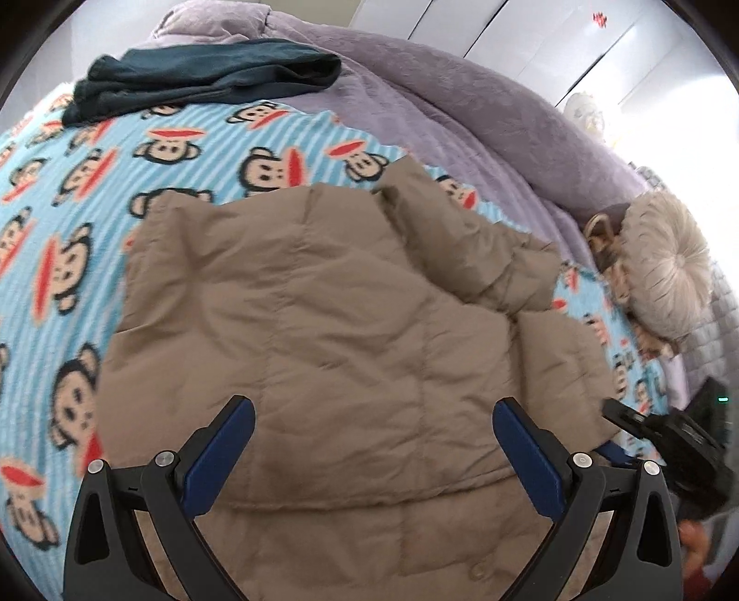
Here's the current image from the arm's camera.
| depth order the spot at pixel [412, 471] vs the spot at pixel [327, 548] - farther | The spot at pixel [412, 471]. |
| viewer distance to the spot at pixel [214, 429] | 7.6 cm. |
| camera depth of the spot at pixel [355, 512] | 13.3 cm. |
